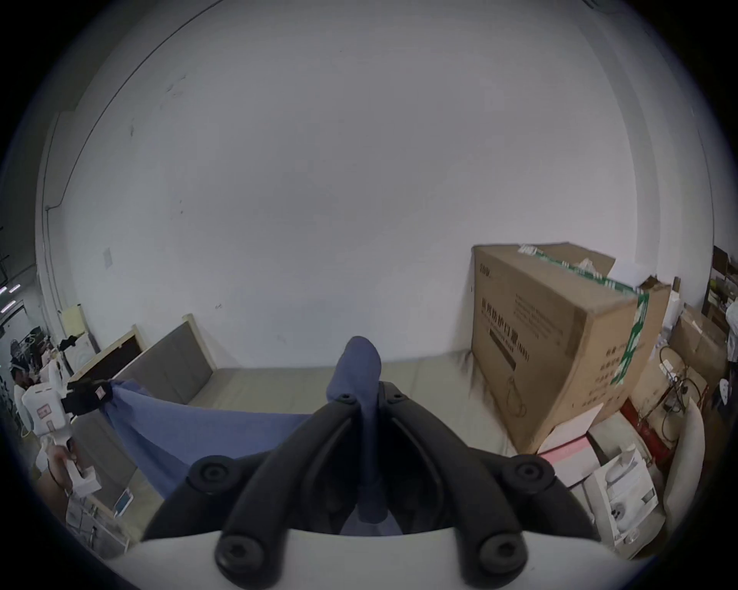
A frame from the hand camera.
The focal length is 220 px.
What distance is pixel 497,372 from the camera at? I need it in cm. Approximately 67.8 centimetres.
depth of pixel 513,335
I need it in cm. Approximately 56.2 centimetres.
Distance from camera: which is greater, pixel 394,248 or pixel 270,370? Pixel 270,370.
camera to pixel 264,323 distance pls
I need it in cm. Approximately 99.9 centimetres.
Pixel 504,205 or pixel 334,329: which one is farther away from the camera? Pixel 334,329.
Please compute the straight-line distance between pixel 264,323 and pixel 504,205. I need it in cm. Approximately 121.8 centimetres.
